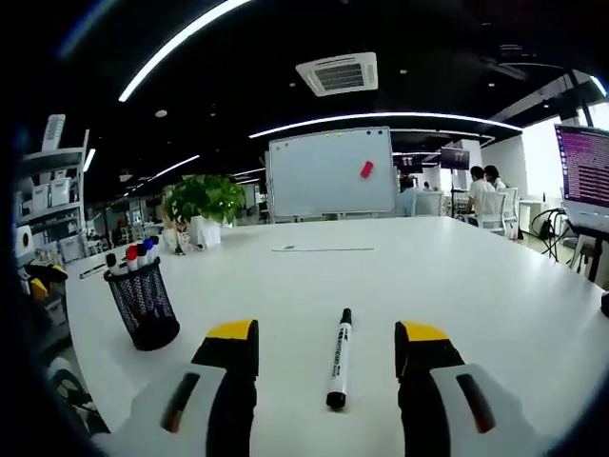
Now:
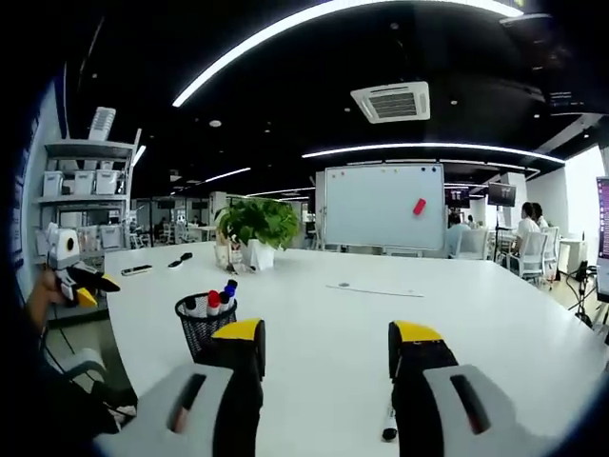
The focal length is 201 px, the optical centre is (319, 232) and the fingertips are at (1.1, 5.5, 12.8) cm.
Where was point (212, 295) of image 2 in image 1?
[131, 251]
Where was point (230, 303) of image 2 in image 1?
[150, 256]
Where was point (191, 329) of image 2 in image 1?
[118, 292]
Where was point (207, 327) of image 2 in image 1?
[131, 285]
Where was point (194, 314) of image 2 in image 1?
[116, 272]
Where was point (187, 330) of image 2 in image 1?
[116, 295]
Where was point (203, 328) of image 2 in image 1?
[127, 286]
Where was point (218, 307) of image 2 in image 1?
[135, 259]
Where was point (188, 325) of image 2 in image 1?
[114, 287]
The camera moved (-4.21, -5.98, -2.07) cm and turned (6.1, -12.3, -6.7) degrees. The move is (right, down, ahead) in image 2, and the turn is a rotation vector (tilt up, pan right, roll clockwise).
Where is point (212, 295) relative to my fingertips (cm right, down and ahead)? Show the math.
Match in image 1: (131, 251)
Lens distortion: too large to triangulate
Depth ~ 19.6 cm
Right of the camera ~ -12.1 cm
Down from the camera ~ 7.2 cm
Offset = (right, down, depth) - fingertips = (-12.1, 7.2, 19.6) - (1.1, 5.5, 12.8) = (-13.2, 1.7, 6.8) cm
Between the fingers? no
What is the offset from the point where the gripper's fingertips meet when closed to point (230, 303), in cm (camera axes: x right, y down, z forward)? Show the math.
Match in image 1: (150, 256)
Lens distortion: too large to triangulate
Depth ~ 22.0 cm
Right of the camera ~ -10.9 cm
Down from the camera ~ 8.7 cm
Offset = (right, down, depth) - fingertips = (-10.9, 8.7, 22.0) - (1.1, 5.5, 12.8) = (-12.0, 3.2, 9.2) cm
Between the fingers? no
